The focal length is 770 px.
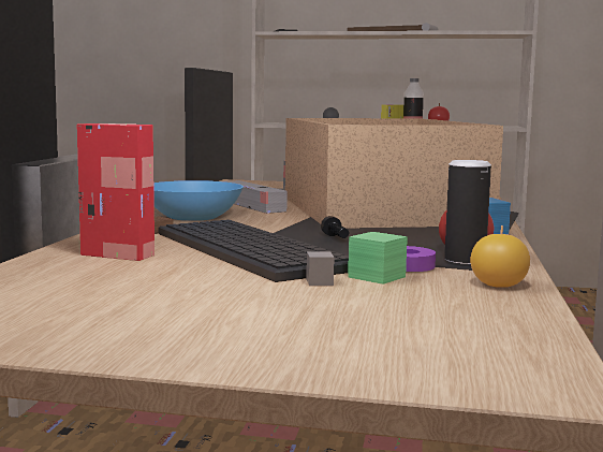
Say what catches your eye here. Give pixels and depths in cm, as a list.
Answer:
- box [261,198]: 145.1 cm
- keyboard [250,248]: 101.9 cm
- bolt [334,227]: 117.1 cm

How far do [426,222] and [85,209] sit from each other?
0.58m

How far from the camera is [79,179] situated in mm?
1019

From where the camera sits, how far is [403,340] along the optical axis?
699mm

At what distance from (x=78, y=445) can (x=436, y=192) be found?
1.46 m

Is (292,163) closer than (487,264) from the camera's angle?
No

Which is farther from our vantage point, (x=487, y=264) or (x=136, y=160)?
(x=136, y=160)

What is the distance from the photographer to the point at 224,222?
122.3 cm

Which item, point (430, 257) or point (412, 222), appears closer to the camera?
point (430, 257)

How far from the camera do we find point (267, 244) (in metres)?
1.05

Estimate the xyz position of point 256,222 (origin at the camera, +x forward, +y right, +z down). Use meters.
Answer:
(1.333, -0.077, -0.006)

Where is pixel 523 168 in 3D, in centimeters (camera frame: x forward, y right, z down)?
(252.6, 71.8, -18.8)

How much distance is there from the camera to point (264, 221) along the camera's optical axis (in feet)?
4.41

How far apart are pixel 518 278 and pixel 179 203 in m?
0.62

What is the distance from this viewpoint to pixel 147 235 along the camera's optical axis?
102.2 cm

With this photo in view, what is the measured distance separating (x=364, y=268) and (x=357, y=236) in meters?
0.04

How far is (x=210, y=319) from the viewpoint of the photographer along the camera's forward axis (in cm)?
75.2

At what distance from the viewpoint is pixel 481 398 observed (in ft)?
1.87
